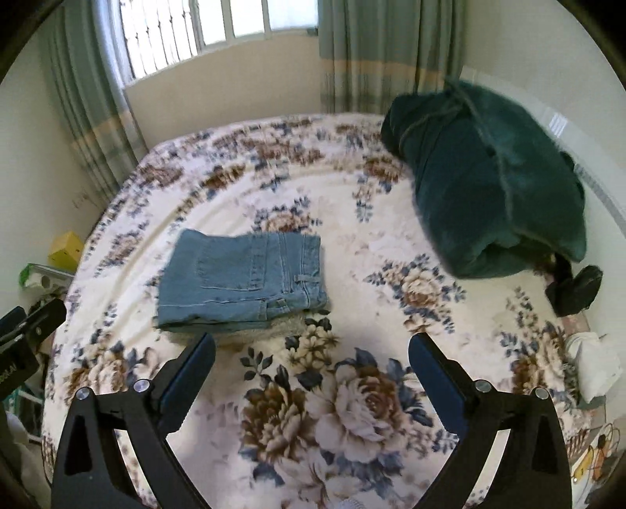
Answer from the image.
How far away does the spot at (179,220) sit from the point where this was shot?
approx. 608 millimetres
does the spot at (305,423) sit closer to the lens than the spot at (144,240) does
yes
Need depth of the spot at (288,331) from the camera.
approx. 405 millimetres
